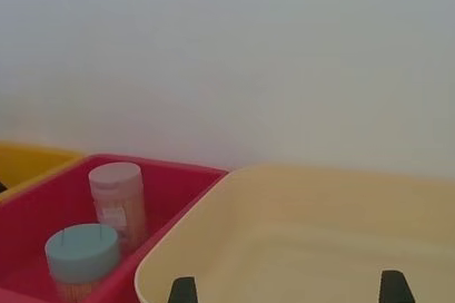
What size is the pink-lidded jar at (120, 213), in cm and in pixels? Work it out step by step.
Real size ≈ 9.0 cm
Endpoints: (113, 162), (126, 252)
Size in pixels = √((126 - 113)² + (252 - 162)²) = 91 px
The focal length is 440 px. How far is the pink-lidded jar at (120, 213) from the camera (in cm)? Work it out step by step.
Depth = focal length · real size / size in pixels = 440 · 9.0 / 91 = 43.5 cm
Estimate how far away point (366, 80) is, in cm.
41.5
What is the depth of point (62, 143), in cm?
54.2
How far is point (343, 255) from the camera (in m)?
0.444
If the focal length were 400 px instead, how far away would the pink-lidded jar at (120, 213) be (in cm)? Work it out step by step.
Depth = focal length · real size / size in pixels = 400 · 9.0 / 91 = 39.6 cm
